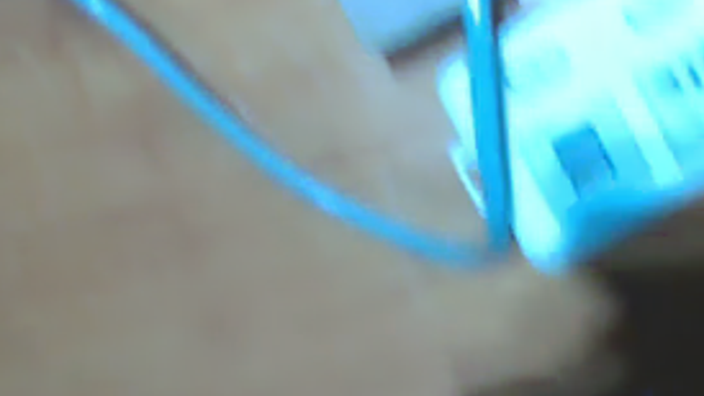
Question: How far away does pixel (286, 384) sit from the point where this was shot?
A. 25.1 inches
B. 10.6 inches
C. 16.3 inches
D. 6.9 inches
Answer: C. 16.3 inches

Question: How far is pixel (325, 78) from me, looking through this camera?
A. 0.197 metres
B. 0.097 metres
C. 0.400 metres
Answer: C. 0.400 metres

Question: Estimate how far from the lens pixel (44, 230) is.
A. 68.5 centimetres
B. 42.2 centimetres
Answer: B. 42.2 centimetres

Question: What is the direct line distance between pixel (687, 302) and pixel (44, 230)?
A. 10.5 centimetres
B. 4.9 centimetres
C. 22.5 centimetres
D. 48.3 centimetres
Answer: C. 22.5 centimetres

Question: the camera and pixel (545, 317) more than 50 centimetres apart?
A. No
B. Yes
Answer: A. No

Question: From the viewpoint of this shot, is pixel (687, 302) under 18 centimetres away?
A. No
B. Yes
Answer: A. No

